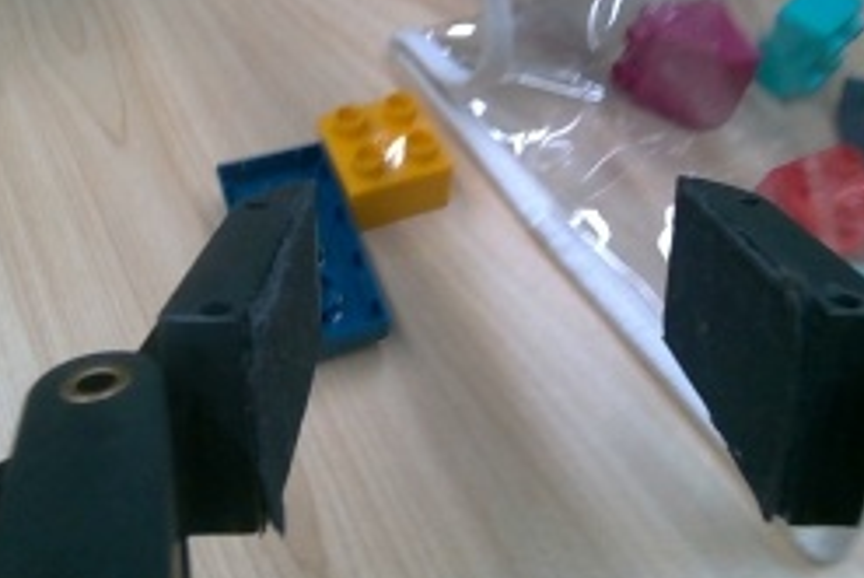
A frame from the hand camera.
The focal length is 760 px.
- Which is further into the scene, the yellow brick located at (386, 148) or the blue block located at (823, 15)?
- the blue block
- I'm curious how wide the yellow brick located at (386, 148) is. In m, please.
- 0.031 m
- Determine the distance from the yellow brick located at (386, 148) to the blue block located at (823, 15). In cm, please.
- 15.8 cm
